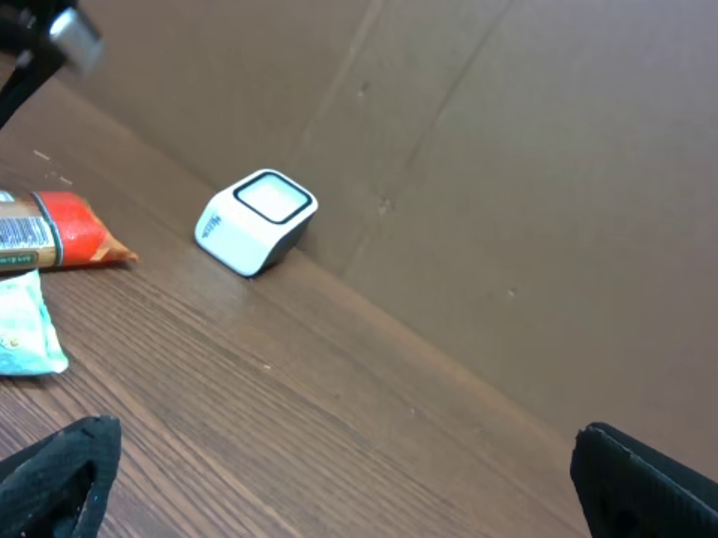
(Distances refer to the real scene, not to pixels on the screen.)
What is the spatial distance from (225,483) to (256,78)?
0.55m

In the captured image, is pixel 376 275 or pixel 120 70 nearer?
pixel 376 275

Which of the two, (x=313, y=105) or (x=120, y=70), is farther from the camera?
(x=120, y=70)

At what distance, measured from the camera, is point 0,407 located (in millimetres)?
269

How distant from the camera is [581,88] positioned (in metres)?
0.55

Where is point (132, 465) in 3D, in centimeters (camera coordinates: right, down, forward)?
(-13.4, 11.6, 28.2)

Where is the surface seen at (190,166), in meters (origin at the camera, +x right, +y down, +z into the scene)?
(-0.260, -0.159, 0.742)

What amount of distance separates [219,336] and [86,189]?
24.8 centimetres

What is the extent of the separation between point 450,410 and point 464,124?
0.34 meters

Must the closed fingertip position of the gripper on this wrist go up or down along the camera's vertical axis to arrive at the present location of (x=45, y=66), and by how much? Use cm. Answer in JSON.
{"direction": "up", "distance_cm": 15.7}

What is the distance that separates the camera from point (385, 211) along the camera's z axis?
654mm

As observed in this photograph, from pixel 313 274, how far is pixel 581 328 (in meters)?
0.34

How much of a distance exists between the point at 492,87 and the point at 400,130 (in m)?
0.12

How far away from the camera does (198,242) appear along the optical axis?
21.38 inches

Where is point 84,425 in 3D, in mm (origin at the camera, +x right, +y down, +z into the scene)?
(-50, 28, 86)

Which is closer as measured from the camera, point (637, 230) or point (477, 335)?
point (637, 230)

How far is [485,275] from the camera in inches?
24.68

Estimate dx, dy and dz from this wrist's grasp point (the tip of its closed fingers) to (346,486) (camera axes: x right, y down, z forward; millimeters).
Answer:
(-7, 127, 265)

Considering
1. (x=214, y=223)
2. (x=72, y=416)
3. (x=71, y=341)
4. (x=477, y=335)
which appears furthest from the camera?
(x=477, y=335)

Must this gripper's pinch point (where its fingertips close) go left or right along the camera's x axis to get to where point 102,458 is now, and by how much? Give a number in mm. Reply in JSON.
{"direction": "left", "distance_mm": 46}

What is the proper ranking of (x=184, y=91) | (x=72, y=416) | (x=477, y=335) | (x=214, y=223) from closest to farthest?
(x=72, y=416) → (x=214, y=223) → (x=477, y=335) → (x=184, y=91)

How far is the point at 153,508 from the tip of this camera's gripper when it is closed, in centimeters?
22.9

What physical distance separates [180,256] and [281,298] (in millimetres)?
119

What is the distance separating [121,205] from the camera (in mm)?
532

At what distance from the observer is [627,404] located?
60.1cm

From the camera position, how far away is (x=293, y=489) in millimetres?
332

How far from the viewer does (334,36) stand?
2.070 ft
